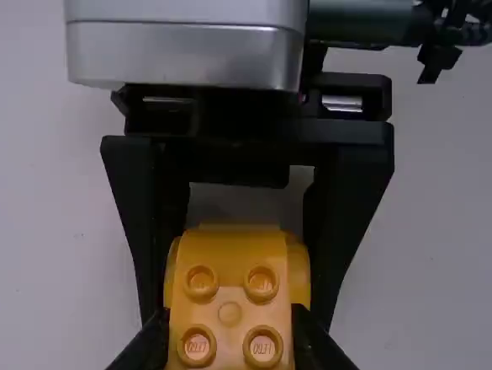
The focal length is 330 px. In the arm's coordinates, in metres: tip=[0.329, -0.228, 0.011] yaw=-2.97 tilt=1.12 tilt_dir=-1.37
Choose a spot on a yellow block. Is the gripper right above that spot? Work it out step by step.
Yellow block: pixel (235, 278)
Where the gripper would land: (231, 324)
Error right in the image: about 0.002 m
Error up in the image: about 0.010 m
Image right, in the arm's axes = (cos(yaw), sin(yaw)) = (cos(-2.97), sin(-2.97)) = (-0.985, -0.171)
Image up, in the arm's axes = (-sin(yaw), cos(yaw)) = (0.171, -0.985)
Move = error right * image right + error up * image up = 0.002 * (-0.985, -0.171) + 0.010 * (0.171, -0.985) = (0.000, -0.010) m
Target = tip + move = (0.329, -0.228) + (0.000, -0.010) = (0.329, -0.238) m
Length of the move = sqrt(0.000^2 + (-0.010)^2) = 0.010 m
Lined up (within 0.02 m)? 0.010 < 0.02, so yes
